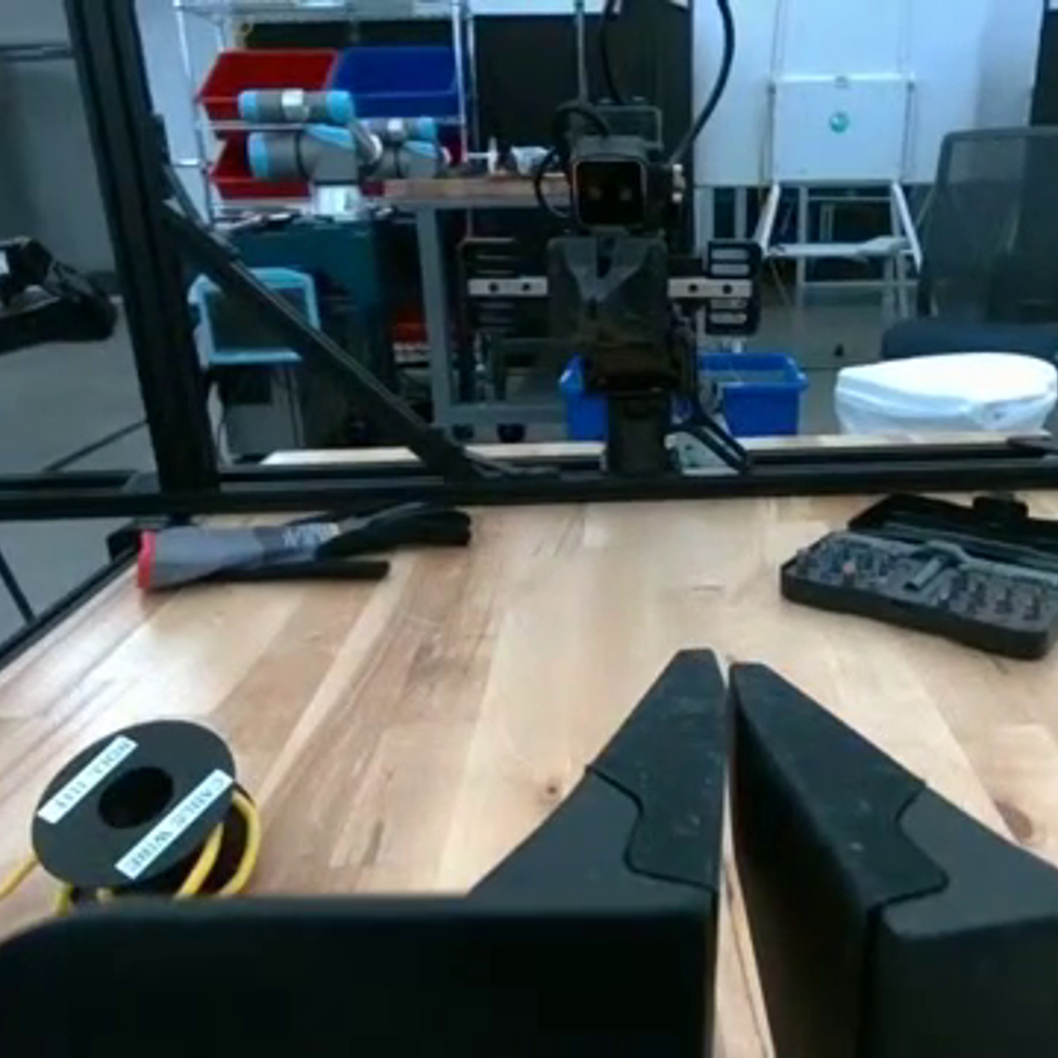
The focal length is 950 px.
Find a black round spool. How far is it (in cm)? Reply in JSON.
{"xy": [92, 824], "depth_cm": 32.6}
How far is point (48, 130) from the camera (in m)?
4.754
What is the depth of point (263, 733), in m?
0.454
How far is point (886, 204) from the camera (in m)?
4.934
